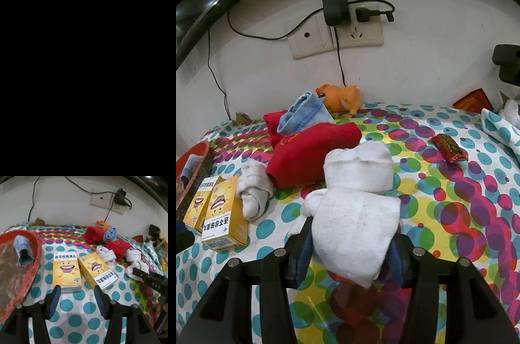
Depth comparison of the red tray at (37, 258) and point (81, 218): the farther is point (81, 218).
The camera sees point (122, 289) at a depth of 6.7 inches.
The distance from the red tray at (37, 258) to point (122, 289) is 8.0 inches.
